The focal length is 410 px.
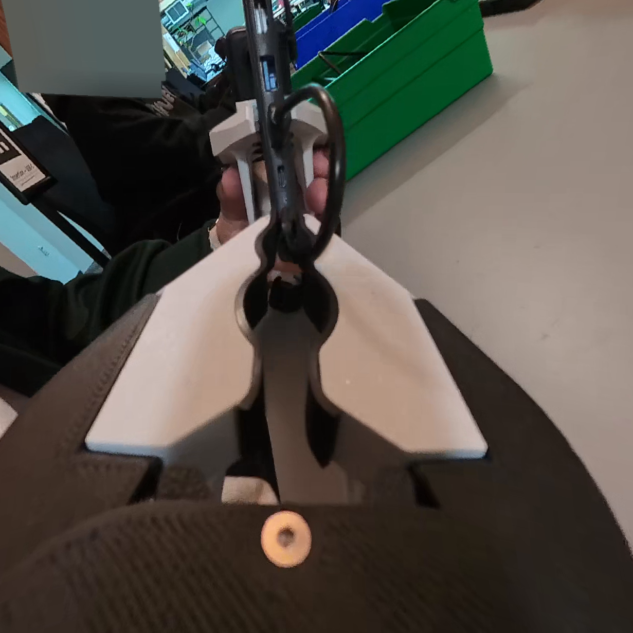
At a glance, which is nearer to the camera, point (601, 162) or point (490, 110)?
point (601, 162)

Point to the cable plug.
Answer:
(289, 235)

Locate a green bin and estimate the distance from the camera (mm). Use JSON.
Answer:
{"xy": [410, 69], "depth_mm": 404}

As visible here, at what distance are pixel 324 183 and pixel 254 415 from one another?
0.16 metres

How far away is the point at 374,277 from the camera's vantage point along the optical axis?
0.10m

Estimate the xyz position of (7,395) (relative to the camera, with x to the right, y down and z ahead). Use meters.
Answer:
(-0.219, 0.054, 0.291)

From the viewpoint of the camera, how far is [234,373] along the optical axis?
7.7cm

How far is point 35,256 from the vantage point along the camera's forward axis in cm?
378.4

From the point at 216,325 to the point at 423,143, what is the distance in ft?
1.33

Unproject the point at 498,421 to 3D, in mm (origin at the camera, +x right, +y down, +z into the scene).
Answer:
(29, 16, 74)

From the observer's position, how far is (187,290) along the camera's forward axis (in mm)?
94

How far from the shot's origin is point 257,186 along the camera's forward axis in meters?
0.22

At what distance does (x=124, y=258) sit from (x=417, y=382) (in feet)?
1.12

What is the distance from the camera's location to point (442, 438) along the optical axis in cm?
7.1

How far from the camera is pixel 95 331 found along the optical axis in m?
0.35

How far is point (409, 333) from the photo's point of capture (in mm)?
88

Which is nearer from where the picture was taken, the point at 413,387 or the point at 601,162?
the point at 413,387
